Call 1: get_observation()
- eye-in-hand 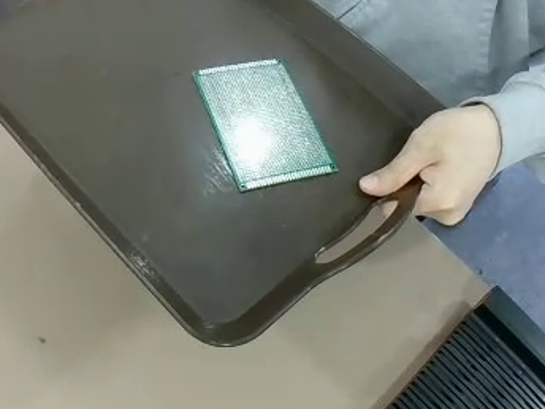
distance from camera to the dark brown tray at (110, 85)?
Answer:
48.7 cm
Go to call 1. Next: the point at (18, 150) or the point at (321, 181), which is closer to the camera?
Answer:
The point at (321, 181)
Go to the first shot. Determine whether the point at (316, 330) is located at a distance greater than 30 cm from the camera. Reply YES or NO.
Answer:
YES
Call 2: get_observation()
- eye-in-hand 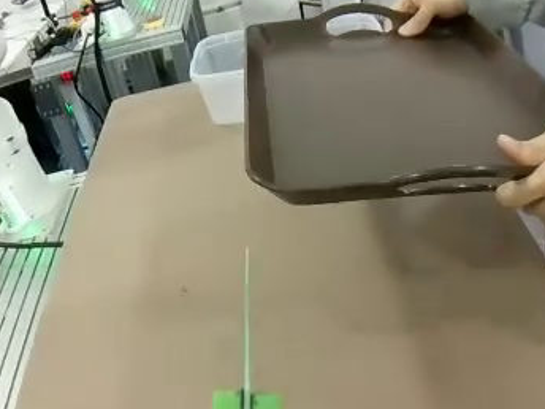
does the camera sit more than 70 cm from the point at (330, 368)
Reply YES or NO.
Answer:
NO
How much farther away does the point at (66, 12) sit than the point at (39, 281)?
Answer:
148.2 cm
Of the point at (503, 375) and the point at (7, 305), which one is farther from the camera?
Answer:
The point at (7, 305)
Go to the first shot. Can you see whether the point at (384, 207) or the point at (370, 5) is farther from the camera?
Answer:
The point at (370, 5)
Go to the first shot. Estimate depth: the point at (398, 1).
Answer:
59.9 cm
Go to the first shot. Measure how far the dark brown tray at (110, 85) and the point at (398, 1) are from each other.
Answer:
32.7 cm
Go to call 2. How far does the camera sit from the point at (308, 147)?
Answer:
48.5 cm
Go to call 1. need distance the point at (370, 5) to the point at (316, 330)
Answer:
36.9 cm
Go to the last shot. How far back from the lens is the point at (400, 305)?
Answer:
56.6 cm
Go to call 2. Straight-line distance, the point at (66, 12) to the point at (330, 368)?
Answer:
237.1 cm
